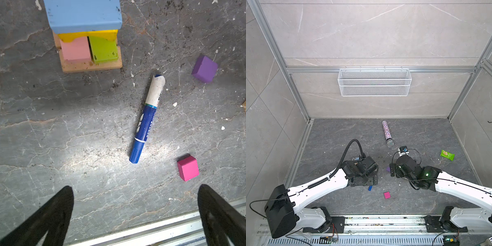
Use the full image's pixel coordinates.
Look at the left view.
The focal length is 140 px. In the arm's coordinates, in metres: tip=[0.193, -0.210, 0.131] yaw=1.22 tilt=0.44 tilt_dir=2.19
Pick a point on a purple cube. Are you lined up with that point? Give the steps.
Purple cube: pixel (204, 68)
Where the gripper would land: (114, 143)
Gap right in the image ≈ 0.142 m
Gap up in the image ≈ 0.107 m
Image right, in the arm's axes = (cos(yaw), sin(yaw)) = (cos(1.22), sin(1.22)) = (0.344, 0.939)
Image up, in the arm's axes = (-sin(yaw), cos(yaw)) = (-0.939, 0.344)
Move = gap right × image right + gap up × image up = 0.142 × (0.344, 0.939) + 0.107 × (-0.939, 0.344) = (-0.052, 0.170) m
New position = tip + move = (0.193, -0.210) + (-0.052, 0.170) = (0.141, -0.040) m
Distance to move = √((-0.052)² + 0.170²) = 0.178 m
Lined up (within 0.02 m)? 0.178 ≥ 0.02, so no
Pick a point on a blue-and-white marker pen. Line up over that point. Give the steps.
Blue-and-white marker pen: pixel (147, 119)
Where the gripper would land: (114, 143)
Gap right in the image ≈ 0.047 m
Gap up in the image ≈ 0.035 m
Image right, in the arm's axes = (cos(yaw), sin(yaw)) = (cos(1.22), sin(1.22)) = (0.344, 0.939)
Image up, in the arm's axes = (-sin(yaw), cos(yaw)) = (-0.939, 0.344)
Move = gap right × image right + gap up × image up = 0.047 × (0.344, 0.939) + 0.035 × (-0.939, 0.344) = (-0.017, 0.056) m
New position = tip + move = (0.193, -0.210) + (-0.017, 0.056) = (0.176, -0.154) m
Distance to move = √((-0.017)² + 0.056²) = 0.059 m
Lined up already (within 0.02 m)? 0.059 ≥ 0.02, so no
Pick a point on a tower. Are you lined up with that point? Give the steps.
Tower: pixel (89, 42)
Where the gripper would land: (114, 143)
Gap right in the image ≈ -0.030 m
Gap up in the image ≈ 0.123 m
Image right, in the arm's axes = (cos(yaw), sin(yaw)) = (cos(1.22), sin(1.22)) = (0.344, 0.939)
Image up, in the arm's axes = (-sin(yaw), cos(yaw)) = (-0.939, 0.344)
Move = gap right × image right + gap up × image up = -0.030 × (0.344, 0.939) + 0.123 × (-0.939, 0.344) = (-0.126, 0.014) m
New position = tip + move = (0.193, -0.210) + (-0.126, 0.014) = (0.067, -0.196) m
Distance to move = √((-0.126)² + 0.014²) = 0.127 m
Lined up (within 0.02 m)? 0.127 ≥ 0.02, so no
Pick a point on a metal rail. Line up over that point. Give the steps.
Metal rail: pixel (152, 230)
Where the gripper would land: (114, 143)
Gap right in the image ≈ 0.068 m
Gap up in the image ≈ -0.160 m
Image right, in the arm's axes = (cos(yaw), sin(yaw)) = (cos(1.22), sin(1.22)) = (0.344, 0.939)
Image up, in the arm's axes = (-sin(yaw), cos(yaw)) = (-0.939, 0.344)
Move = gap right × image right + gap up × image up = 0.068 × (0.344, 0.939) + (-0.160) × (-0.939, 0.344) = (0.174, 0.009) m
New position = tip + move = (0.193, -0.210) + (0.174, 0.009) = (0.367, -0.201) m
Distance to move = √(0.174² + 0.009²) = 0.174 m
Lined up already (within 0.02 m)? 0.174 ≥ 0.02, so no
